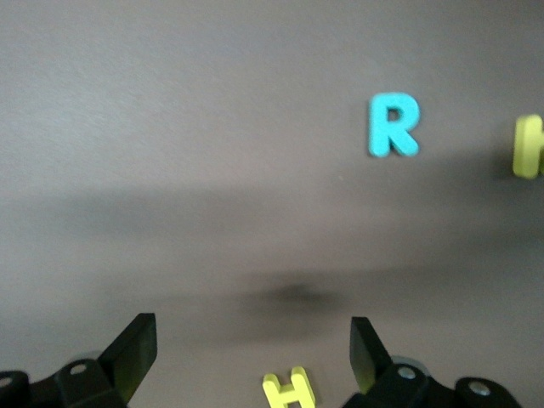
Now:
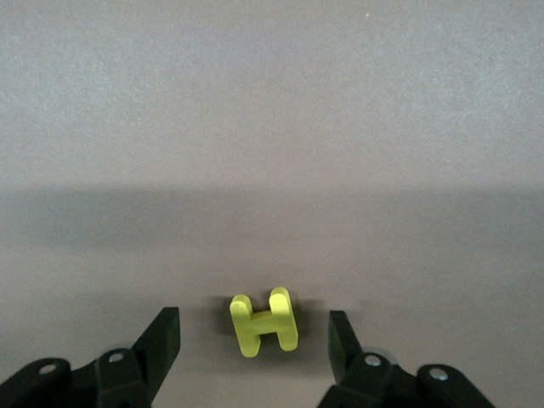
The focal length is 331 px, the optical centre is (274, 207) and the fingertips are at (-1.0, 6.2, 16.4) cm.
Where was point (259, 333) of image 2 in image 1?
[285, 402]
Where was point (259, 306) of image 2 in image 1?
[284, 381]
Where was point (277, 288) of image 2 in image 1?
[296, 368]
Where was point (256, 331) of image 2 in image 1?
[283, 401]
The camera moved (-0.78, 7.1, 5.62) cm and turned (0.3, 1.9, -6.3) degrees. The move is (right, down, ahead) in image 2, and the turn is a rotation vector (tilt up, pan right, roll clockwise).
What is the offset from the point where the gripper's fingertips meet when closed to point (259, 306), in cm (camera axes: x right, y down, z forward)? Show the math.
Match in image 1: (284, 381)
Lens distortion: small
With the camera's turn undone = (284, 381) rotated by (-0.3, -1.9, 6.3) degrees = (254, 383)
Disparity in y = 383 - 306 = 77 px
Pixels from centre = 383 - 207 = 176 px
Depth = (focal length × move down - pixels from centre × move ahead) / disparity = (331 × 7.1 - 176 × 5.62) / 77 = (2350.1 - 989.12) / 77 = 1360.98 / 77 = 17.7 cm
Right of the camera = (x - centre x) × depth / focal length = (259 - 274) × 17.7 / 331 = -0.8 cm
Down from the camera = (y - centre y) × depth / focal length = (306 - 207) × 17.7 / 331 = 5.3 cm
From the fingertips = (right, down, depth) - fingertips = (-0.8, 5.3, 17.7) - (-1.0, 6.2, 16.4) = (0.2, -0.9, 1.3) cm
Would closing now pinch that exact spot? maybe
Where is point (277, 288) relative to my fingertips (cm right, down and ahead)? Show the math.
Match in image 1: (296, 368)
Lens distortion: small
With the camera's turn undone = (296, 368) rotated by (-0.3, -1.9, 6.3) degrees = (267, 371)
Disparity in y = 371 - 288 = 83 px
Pixels from centre = 371 - 207 = 164 px
Depth = (focal length × move down - pixels from centre × move ahead) / disparity = (331 × 7.1 - 164 × 5.62) / 83 = (2350.1 - 921.68) / 83 = 1428.42 / 83 = 17.2 cm
Right of the camera = (x - centre x) × depth / focal length = (277 - 274) × 17.2 / 331 = 0.2 cm
Down from the camera = (y - centre y) × depth / focal length = (288 - 207) × 17.2 / 331 = 4.2 cm
From the fingertips = (right, down, depth) - fingertips = (0.2, 4.2, 17.2) - (-1.0, 6.2, 16.4) = (1.2, -2.0, 0.8) cm
Would closing now pinch that exact spot? no
